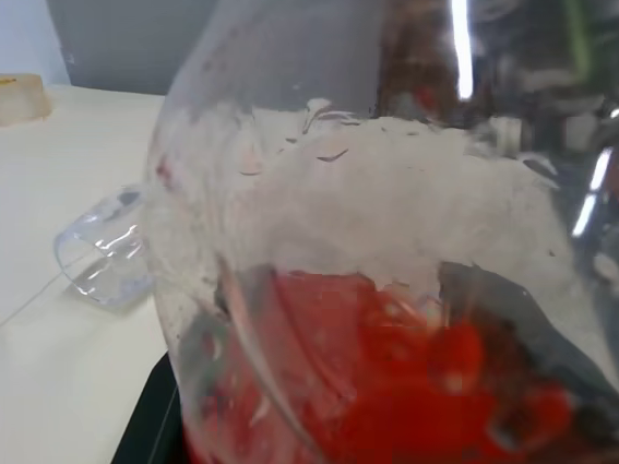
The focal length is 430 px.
**Question:** How much is the distance from the spot at pixel <56, 355> to the spot at pixel <408, 420>? Report lengths in inches. Leave out the unit.
**Answer:** 9.7

**Question:** What's the depth of the spot at pixel <474, 335> in this frame? Report lengths in inches. Leave out the unit.
**Answer:** 5.2

**Question:** Is it more than 2 inches from the camera to the drink seen at <409, 415>?
**Answer:** yes

**Question:** camera to the spot at pixel <179, 424> longer than camera to the spot at pixel <429, 423>?
**Answer:** no

**Question:** How far does the spot at pixel <401, 343> lie from the point of view of this shot? Report lengths in inches. Leave out the unit.
**Answer:** 4.8

**Question:** From the camera's point of view, which is nearer: the spot at pixel <56, 355> or the spot at pixel <408, 420>?
**Answer:** spot at pixel <408, 420>

**Question:** Is the spot at pixel <395, 423> more distant from the camera than 3 inches?
**Answer:** yes

